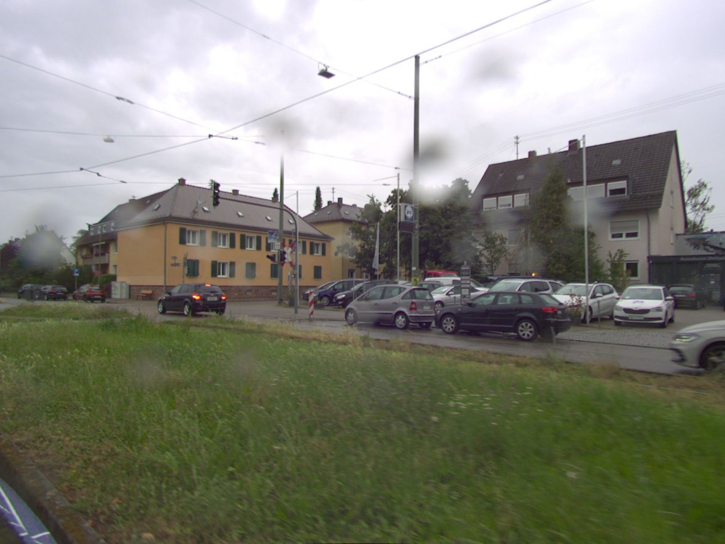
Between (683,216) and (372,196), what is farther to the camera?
(372,196)

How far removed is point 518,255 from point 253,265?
81.6 feet

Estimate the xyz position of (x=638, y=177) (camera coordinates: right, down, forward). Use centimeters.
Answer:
(2115, -707, 3463)

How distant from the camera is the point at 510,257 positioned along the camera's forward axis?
39.2 metres

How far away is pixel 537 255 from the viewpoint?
3474 cm

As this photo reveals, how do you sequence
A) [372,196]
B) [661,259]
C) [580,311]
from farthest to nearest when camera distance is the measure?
[372,196], [661,259], [580,311]

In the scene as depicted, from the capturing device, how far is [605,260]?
3420 cm

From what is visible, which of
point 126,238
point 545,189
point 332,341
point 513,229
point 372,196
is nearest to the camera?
point 332,341

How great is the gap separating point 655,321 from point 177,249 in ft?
115

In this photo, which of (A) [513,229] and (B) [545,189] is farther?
(A) [513,229]

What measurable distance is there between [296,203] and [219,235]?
672 inches

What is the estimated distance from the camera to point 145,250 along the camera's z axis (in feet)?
134

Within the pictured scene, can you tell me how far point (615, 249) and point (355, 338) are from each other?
30.1 meters

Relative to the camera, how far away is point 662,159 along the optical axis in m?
34.8

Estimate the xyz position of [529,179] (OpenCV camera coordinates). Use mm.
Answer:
(15496, -8360, 41900)

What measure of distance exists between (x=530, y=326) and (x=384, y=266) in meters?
53.9

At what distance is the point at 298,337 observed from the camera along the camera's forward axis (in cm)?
1167

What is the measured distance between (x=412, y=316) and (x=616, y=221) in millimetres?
25517

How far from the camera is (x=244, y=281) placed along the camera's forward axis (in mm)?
44066

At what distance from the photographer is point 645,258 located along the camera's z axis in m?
32.5

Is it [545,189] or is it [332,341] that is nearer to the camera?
[332,341]

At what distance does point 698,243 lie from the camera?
36324 millimetres

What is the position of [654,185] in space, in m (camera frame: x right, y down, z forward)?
(21.36, -6.15, 33.12)
